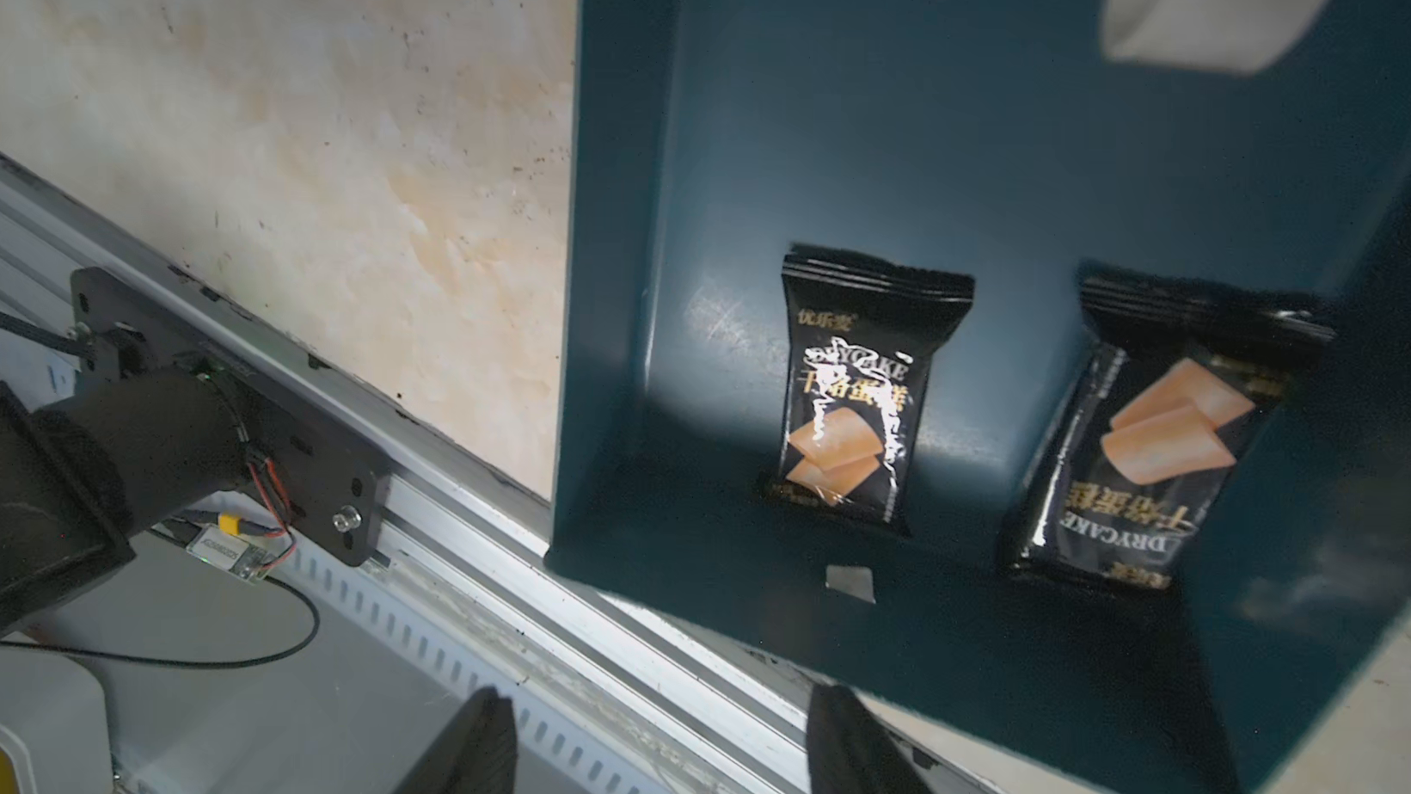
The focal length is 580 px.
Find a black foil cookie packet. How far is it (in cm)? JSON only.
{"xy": [1200, 353], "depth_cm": 14.5}
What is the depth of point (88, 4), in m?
0.262
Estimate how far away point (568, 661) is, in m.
0.286
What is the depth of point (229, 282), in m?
0.291
